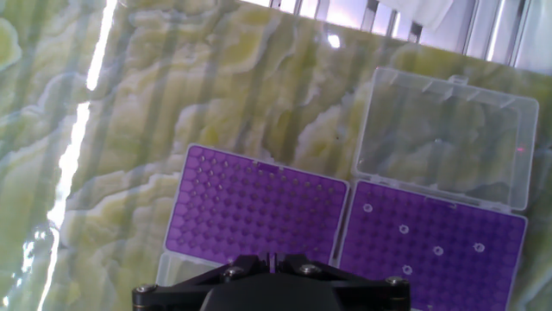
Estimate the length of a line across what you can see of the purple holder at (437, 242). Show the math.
Actual size ≈ 12.0 cm
Edge pixels: (346, 235), (514, 272)
Size in the image = √((514 − 346)² + (272 − 235)²) = 172 px
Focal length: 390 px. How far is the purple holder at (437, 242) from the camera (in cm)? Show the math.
Depth = focal length × actual size / size in the image = 390 × 12.0 / 172 = 27.2 cm
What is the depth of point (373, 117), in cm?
32.7
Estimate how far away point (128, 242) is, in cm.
33.5
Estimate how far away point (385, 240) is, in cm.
28.0
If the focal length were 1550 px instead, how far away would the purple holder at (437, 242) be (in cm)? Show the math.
Depth = focal length × actual size / size in the image = 1550 × 12.0 / 172 = 108.1 cm
